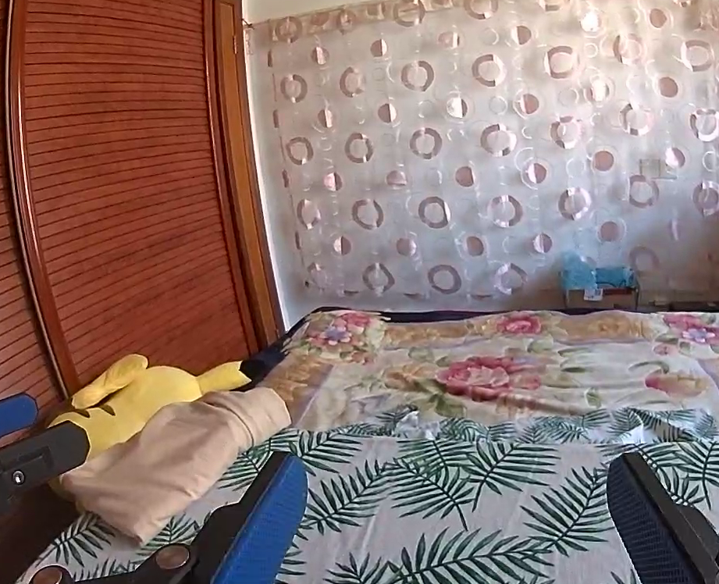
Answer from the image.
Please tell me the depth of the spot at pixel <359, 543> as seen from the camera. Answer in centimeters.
38.9 centimeters.
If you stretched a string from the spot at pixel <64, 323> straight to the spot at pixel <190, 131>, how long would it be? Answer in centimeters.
63.4 centimeters.
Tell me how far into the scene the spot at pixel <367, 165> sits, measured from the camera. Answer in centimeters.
216.2 centimeters.
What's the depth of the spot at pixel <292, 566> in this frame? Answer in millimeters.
375 millimeters.
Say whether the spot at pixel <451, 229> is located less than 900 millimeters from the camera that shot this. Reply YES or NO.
NO.
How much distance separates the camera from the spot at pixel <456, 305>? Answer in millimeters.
2199 millimeters.
